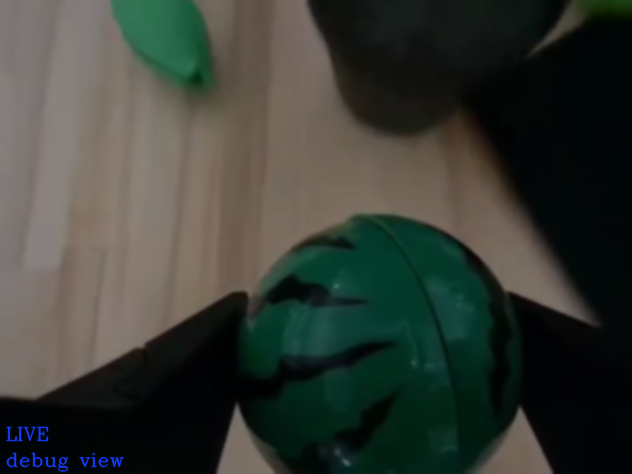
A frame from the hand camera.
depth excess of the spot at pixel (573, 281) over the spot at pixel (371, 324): 17.6 cm
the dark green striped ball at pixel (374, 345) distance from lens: 7.0 cm
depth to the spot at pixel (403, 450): 6.9 cm
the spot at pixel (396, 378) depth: 7.0 cm
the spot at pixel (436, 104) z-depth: 22.6 cm
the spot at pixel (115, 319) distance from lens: 24.7 cm
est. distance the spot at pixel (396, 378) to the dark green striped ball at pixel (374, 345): 0.6 cm
